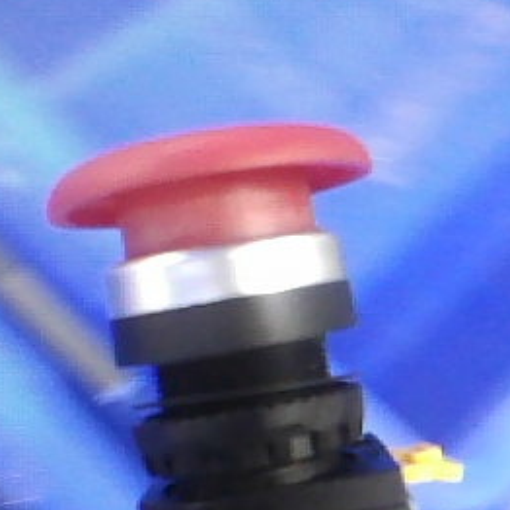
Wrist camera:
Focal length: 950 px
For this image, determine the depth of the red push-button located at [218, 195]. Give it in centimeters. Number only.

11

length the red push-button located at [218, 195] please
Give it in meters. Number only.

0.04

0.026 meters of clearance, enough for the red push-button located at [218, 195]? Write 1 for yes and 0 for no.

1

